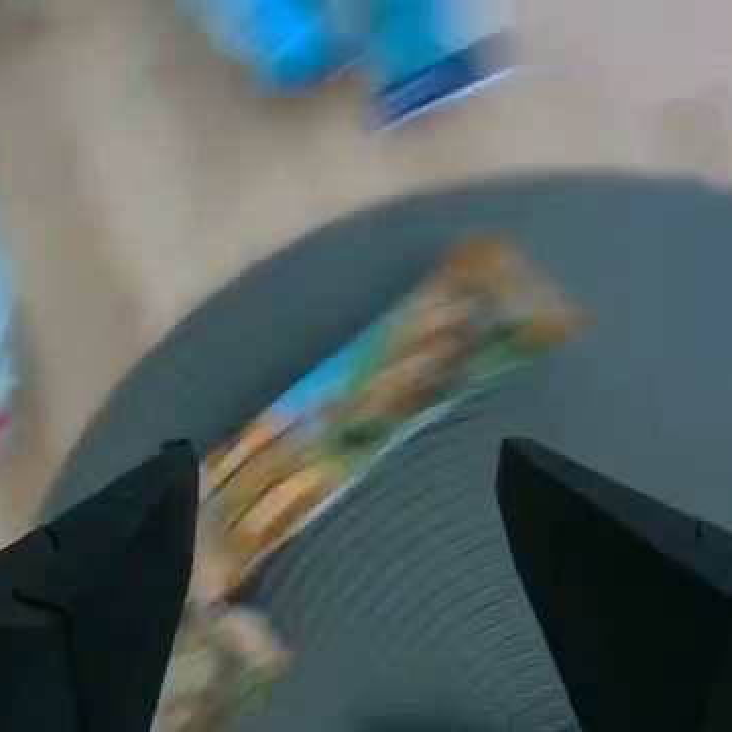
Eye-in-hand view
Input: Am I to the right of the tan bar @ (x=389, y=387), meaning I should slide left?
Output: nope
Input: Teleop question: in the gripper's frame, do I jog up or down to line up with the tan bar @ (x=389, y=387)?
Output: Down.
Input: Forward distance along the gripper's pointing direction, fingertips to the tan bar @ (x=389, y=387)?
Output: 9.0 centimetres.
